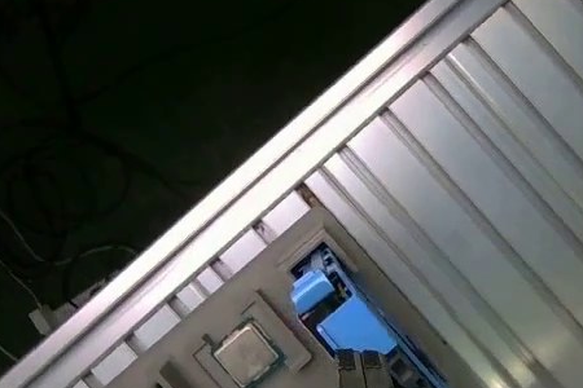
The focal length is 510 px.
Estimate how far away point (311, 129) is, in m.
0.364
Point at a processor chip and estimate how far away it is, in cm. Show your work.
Location: (245, 355)
Edge pixels: (230, 335), (262, 375)
Apparent span = √((262 − 230)² + (375 − 335)²) = 51 px
Real span ≈ 3.4 cm
Distance from the camera = focal length × real span ÷ apparent span = 510 × 3.4 ÷ 51 = 34.0 cm
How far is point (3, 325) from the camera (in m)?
1.184
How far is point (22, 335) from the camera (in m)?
1.183
